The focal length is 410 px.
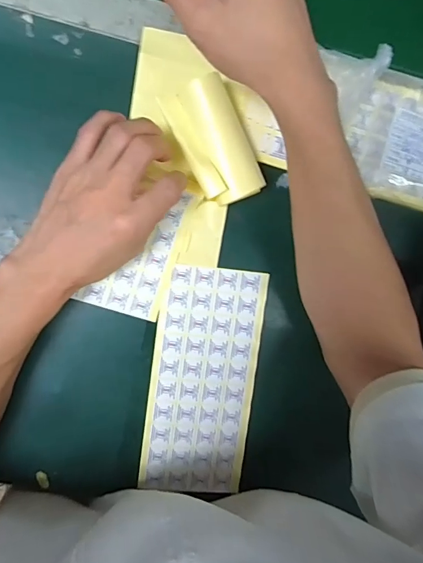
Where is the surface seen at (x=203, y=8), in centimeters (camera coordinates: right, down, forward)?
(-0.5, -15.6, 23.0)

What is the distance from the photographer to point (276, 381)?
1.253 feet

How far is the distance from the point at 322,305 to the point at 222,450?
0.169 meters

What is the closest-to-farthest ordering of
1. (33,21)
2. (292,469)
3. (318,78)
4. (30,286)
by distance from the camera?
(318,78)
(30,286)
(33,21)
(292,469)

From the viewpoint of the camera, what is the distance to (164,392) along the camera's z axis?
1.230ft

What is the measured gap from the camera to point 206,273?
1.213 ft

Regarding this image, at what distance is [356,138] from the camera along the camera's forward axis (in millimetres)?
359

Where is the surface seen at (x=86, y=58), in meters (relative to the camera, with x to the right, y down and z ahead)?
(-0.105, -0.186, 0.331)

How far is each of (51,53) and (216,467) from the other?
39.0 centimetres

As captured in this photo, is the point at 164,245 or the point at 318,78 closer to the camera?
the point at 318,78

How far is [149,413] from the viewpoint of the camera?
0.375 metres

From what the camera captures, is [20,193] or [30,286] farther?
[20,193]

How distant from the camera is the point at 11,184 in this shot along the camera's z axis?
0.334 metres

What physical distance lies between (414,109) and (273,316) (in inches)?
8.67

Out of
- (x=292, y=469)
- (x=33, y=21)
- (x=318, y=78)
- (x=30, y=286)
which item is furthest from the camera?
(x=292, y=469)

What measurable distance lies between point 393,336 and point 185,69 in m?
0.266

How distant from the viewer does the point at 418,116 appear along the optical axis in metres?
0.360

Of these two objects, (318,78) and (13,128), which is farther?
(13,128)

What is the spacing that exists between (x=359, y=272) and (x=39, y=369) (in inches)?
10.82

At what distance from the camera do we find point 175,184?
0.291 metres

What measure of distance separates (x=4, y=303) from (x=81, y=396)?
0.122 m

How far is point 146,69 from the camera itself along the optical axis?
336 millimetres

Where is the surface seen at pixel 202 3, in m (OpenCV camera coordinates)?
(-0.005, -0.159, 0.228)
